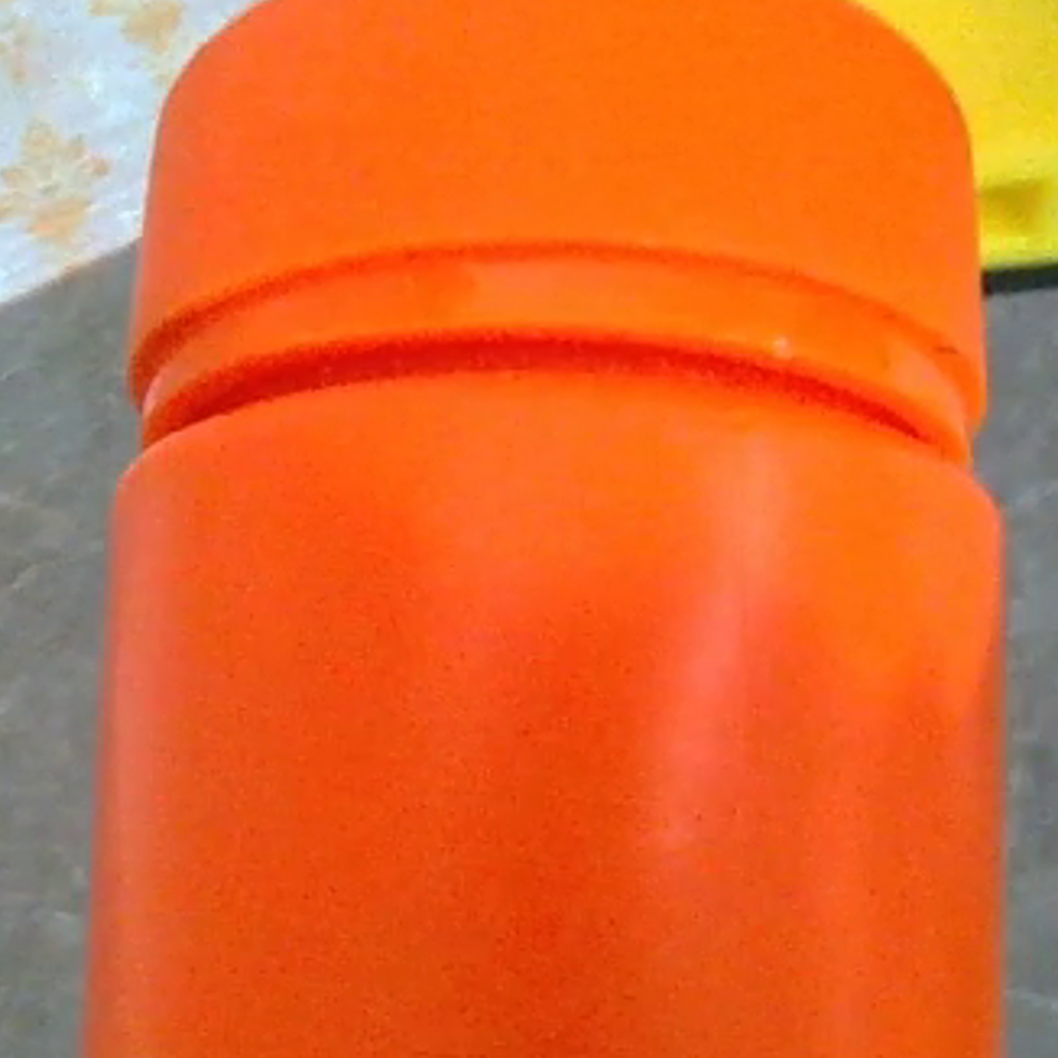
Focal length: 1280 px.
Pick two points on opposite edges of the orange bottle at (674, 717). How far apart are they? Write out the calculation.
Physical size ≈ 4.7 cm
Edges: (105, 717), (997, 717)
Size in the image = 997 - 105 = 892 px
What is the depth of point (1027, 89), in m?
0.112
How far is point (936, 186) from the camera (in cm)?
6.6
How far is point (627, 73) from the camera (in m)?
0.058
